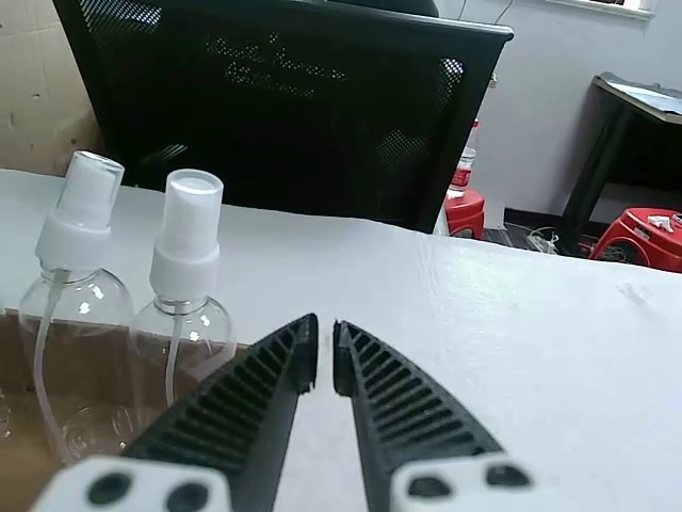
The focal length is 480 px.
Give me the depth of the spot at pixel 505,208.
around 189.0 cm
Need to know the nearer one: the spot at pixel 578,76 or the spot at pixel 72,413.
the spot at pixel 72,413
Tell me how far into the scene the spot at pixel 290,283 sits, measured from the camera.
around 38.8 cm
Of the two, the spot at pixel 617,320 and the spot at pixel 404,154, which one is farther back?
the spot at pixel 404,154
how far away is the spot at pixel 582,318 from the camera in this shot
around 41.5 cm
